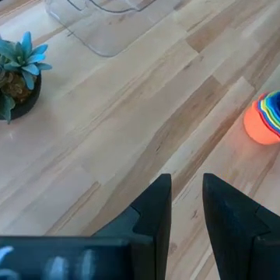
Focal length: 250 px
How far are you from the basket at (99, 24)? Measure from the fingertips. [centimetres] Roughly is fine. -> 41 cm.
